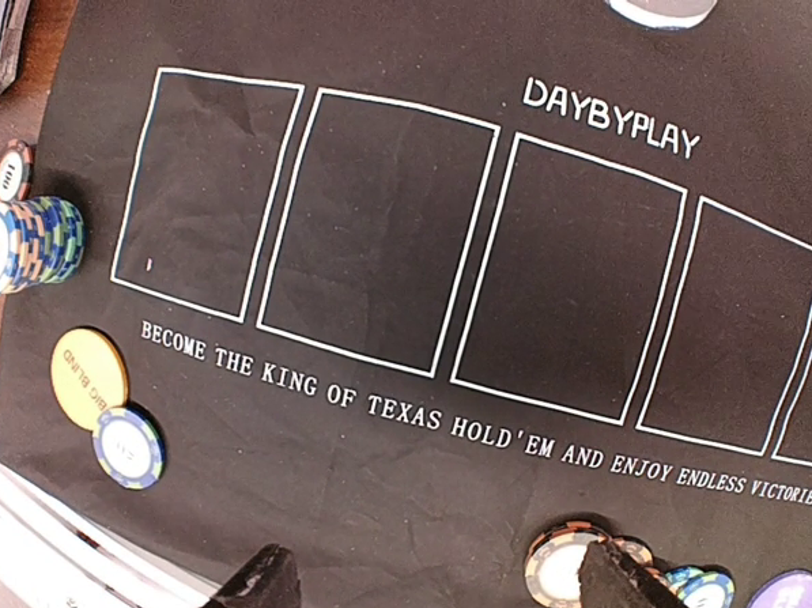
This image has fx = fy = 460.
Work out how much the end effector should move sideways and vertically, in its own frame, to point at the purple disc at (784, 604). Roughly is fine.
right 19 centimeters, down 12 centimeters
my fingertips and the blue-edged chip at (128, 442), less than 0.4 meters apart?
yes
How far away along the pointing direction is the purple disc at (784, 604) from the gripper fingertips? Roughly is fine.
3 centimeters
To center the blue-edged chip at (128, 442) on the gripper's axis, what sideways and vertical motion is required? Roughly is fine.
left 14 centimeters, down 3 centimeters
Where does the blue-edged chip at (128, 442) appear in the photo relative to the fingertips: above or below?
above
